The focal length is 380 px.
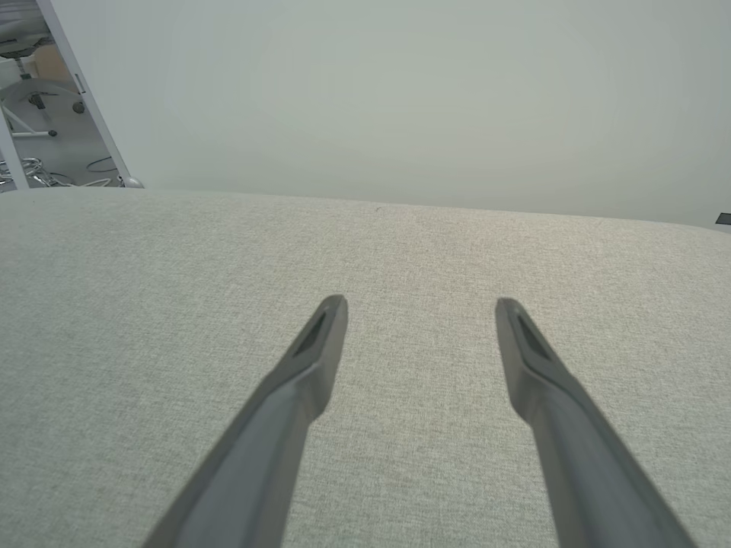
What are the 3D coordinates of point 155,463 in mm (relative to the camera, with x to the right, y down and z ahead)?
(-117, 107, 220)

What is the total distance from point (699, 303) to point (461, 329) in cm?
21.3

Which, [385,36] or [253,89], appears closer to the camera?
[385,36]

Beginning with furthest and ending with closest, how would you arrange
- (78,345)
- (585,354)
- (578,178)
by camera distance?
(578,178)
(78,345)
(585,354)

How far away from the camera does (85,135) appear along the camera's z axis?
203.0 centimetres

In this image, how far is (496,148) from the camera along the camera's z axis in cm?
58.4

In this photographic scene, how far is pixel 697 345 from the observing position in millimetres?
248

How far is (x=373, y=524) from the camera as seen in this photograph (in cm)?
18.5

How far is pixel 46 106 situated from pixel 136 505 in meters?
3.066

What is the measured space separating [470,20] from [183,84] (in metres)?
0.505

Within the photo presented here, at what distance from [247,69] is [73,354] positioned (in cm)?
52.6

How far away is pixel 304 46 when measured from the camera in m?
0.581

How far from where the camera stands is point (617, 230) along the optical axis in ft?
1.281

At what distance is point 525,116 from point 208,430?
563mm

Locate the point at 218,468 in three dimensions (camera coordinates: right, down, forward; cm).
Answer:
(-2.4, 3.2, 6.4)

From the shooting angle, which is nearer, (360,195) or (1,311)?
(1,311)

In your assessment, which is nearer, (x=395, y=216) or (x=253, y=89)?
(x=395, y=216)

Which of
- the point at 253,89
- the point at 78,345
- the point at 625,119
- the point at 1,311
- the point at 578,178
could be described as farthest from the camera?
the point at 253,89

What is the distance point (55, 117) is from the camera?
2.330 m

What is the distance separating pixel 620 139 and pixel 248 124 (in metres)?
0.624

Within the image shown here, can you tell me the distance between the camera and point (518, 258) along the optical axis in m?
0.344

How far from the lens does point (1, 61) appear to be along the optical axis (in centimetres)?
215.3

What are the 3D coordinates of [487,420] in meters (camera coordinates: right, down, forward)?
(0.073, 0.088, 0.217)
